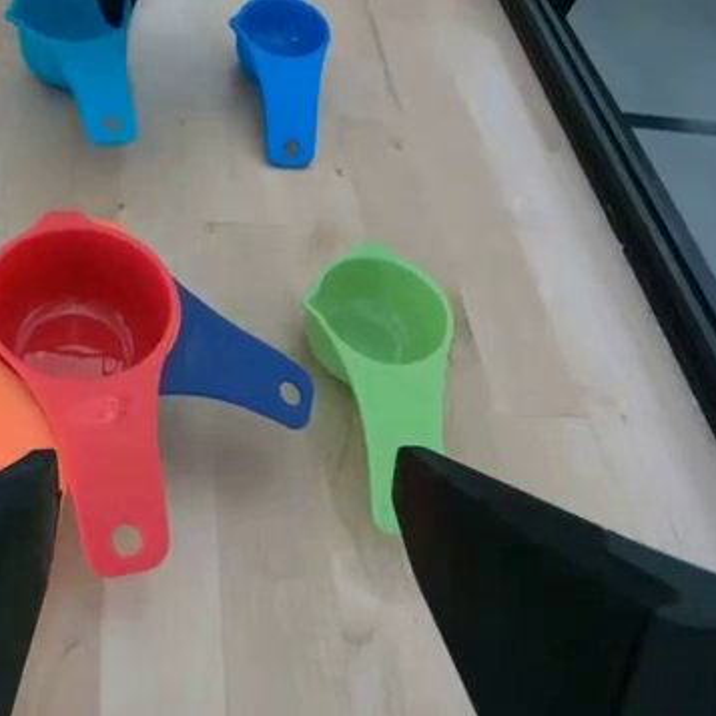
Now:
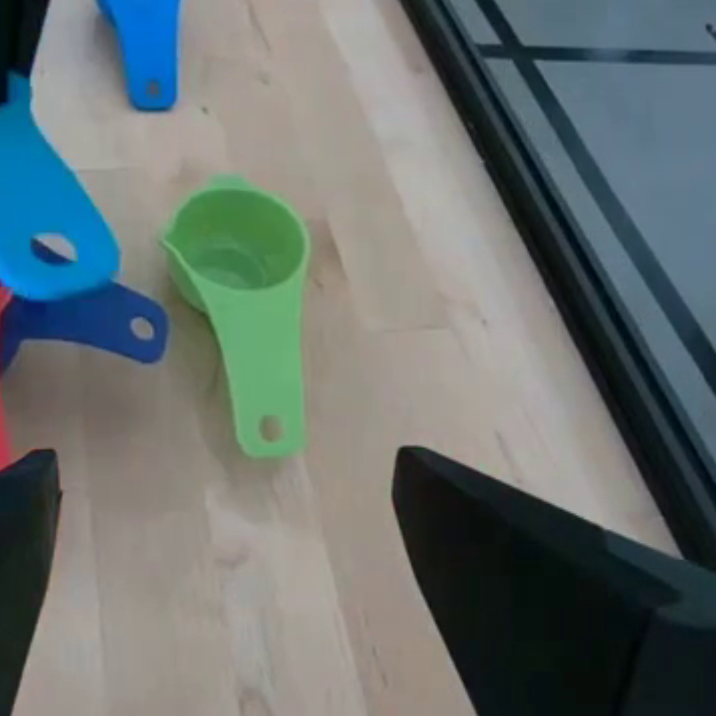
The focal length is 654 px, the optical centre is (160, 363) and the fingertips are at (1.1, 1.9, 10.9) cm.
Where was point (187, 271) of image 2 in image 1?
[331, 339]
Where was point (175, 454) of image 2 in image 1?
[306, 521]
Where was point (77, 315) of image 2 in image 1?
[230, 374]
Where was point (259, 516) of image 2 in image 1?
[387, 594]
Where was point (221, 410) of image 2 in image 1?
[356, 481]
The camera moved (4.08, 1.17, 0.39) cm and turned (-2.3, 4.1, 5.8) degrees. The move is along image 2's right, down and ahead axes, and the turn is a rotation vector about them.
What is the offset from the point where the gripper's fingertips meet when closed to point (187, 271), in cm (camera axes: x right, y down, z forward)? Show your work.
In image 1: (331, 339)
Lens distortion: small
Without the rotation = (331, 339) rotated by (2.3, -4.1, -5.8) degrees = (278, 299)
Parallax in x = 278 − 187 = 91 px
Pixels from centre = 278 − 160 = 118 px
Depth = (focal length × move right − pixels from centre × move ahead) / parallax = (654 × 4.08 − 118 × 0.39) / 91 = (2668.32 − 46.02) / 91 = 2622.3 / 91 = 28.8 cm
Right of the camera = (x − centre x) × depth / focal length = (187 − 160) × 28.8 / 654 = 1.2 cm
Down from the camera = (y − centre y) × depth / focal length = (271 − 363) × 28.8 / 654 = -4.1 cm
From the fingertips = (right, down, depth) − fingertips = (1.2, -4.1, 28.8) − (1.1, 1.9, 10.9) = (0.1, -6.0, 17.9) cm
Between the fingers? no
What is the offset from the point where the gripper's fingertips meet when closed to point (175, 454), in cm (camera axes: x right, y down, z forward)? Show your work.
In image 1: (306, 521)
Lens distortion: small
Without the rotation = (306, 521) rotated by (2.3, -4.1, -5.8) degrees = (270, 479)
Parallax in x = 270 − 175 = 95 px
Pixels from centre = 270 − 160 = 110 px
Depth = (focal length × move right − pixels from centre × move ahead) / parallax = (654 × 4.08 − 110 × 0.39) / 95 = (2668.32 − 42.9) / 95 = 2625.42 / 95 = 27.6 cm
Right of the camera = (x − centre x) × depth / focal length = (175 − 160) × 27.6 / 654 = 0.6 cm
Down from the camera = (y − centre y) × depth / focal length = (454 − 363) × 27.6 / 654 = 3.8 cm
From the fingertips = (right, down, depth) − fingertips = (0.6, 3.8, 27.6) − (1.1, 1.9, 10.9) = (-0.5, 1.9, 16.7) cm
Between the fingers? no
